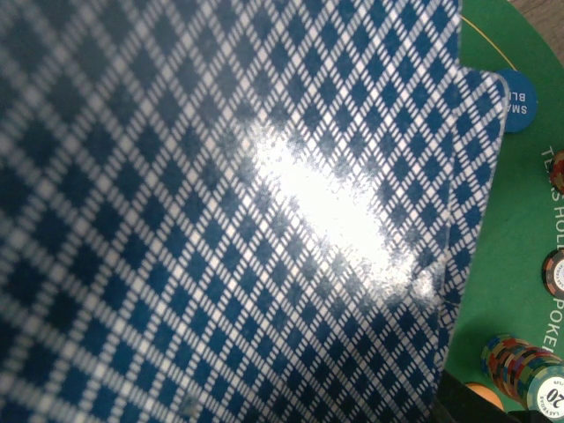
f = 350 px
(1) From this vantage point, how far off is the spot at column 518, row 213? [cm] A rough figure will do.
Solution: It's roughly 27 cm from the lens.
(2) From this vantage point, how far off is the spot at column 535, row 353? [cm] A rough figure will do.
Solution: It's roughly 23 cm from the lens.
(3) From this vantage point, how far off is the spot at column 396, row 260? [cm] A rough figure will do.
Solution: It's roughly 4 cm from the lens.
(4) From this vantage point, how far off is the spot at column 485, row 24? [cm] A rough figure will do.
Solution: It's roughly 27 cm from the lens.
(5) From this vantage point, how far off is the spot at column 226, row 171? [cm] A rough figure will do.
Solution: It's roughly 3 cm from the lens.
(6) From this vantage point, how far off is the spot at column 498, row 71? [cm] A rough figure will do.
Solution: It's roughly 26 cm from the lens.
